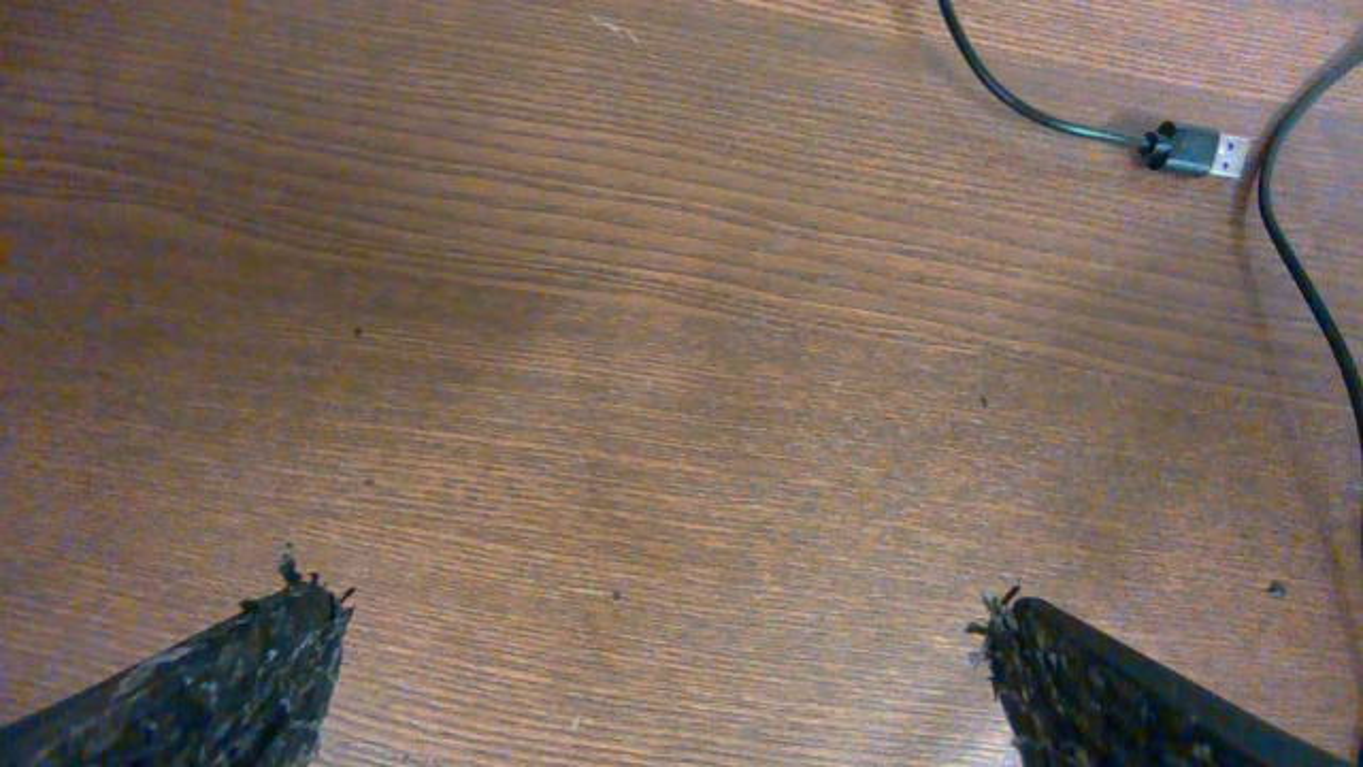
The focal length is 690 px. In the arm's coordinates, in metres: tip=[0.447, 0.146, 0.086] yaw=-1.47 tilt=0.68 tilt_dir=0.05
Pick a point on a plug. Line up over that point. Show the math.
Plug: pixel (1189, 150)
Going straight down, the gripper lands at: (662, 586)
Gap right in the picture ≈ 0.164 m
Gap up in the picture ≈ 0.135 m
Picture right, in the arm's axes = (cos(yaw), sin(yaw)) = (cos(-1.47), sin(-1.47)) = (0.101, -0.995)
Picture up, in the arm's axes = (-sin(yaw), cos(yaw)) = (0.995, 0.101)
Move = gap right * picture right + gap up * picture up = 0.164 * (0.101, -0.995) + 0.135 * (0.995, 0.101) = (0.151, -0.150) m
New position = tip + move = (0.447, 0.146) + (0.151, -0.150) = (0.598, -0.004) m
Distance to move = sqrt(0.151^2 + (-0.150)^2) = 0.213 m
Lined up before the move (within 0.02 m)? 0.213 >= 0.02, so no
